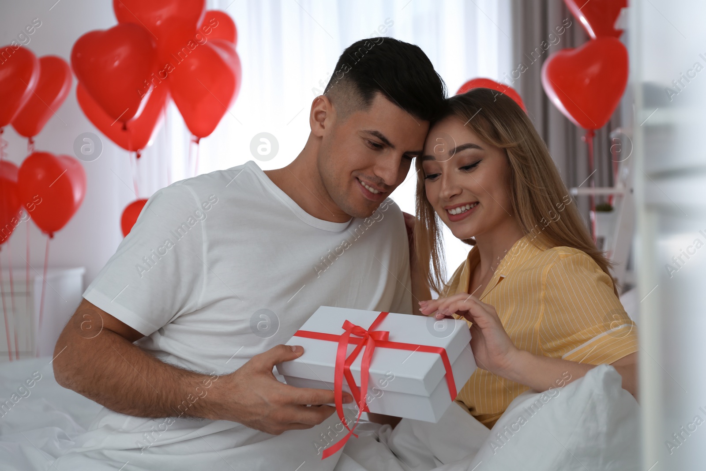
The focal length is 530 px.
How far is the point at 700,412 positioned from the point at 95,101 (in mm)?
2303

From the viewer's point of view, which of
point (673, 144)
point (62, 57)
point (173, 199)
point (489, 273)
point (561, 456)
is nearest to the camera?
point (673, 144)

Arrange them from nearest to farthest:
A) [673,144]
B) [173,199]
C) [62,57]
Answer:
[673,144], [173,199], [62,57]

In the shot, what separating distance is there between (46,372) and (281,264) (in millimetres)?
978

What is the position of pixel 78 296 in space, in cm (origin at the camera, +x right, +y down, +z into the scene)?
(-166, 37, 322)

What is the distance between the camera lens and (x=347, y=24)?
11.1 feet

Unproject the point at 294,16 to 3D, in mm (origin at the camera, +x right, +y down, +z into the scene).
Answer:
(-371, -1402, 3408)

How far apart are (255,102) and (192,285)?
2.55 metres

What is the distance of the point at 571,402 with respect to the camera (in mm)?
704

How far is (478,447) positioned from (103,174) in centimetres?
318

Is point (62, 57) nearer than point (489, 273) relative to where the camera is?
No

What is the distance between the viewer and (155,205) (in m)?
1.03

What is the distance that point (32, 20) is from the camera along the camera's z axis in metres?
3.28

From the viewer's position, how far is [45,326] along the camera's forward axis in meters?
2.88

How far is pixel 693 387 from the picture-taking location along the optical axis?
0.25 m

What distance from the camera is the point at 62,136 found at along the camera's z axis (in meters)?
3.33

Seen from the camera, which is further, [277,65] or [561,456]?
[277,65]

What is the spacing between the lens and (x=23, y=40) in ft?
10.8

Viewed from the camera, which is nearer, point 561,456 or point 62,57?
point 561,456

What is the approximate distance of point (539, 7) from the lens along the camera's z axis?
341 centimetres

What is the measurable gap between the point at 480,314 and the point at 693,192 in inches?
24.5

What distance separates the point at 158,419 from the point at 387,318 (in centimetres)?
46

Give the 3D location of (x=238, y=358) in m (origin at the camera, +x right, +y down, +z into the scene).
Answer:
(-0.22, 0.24, 1.05)
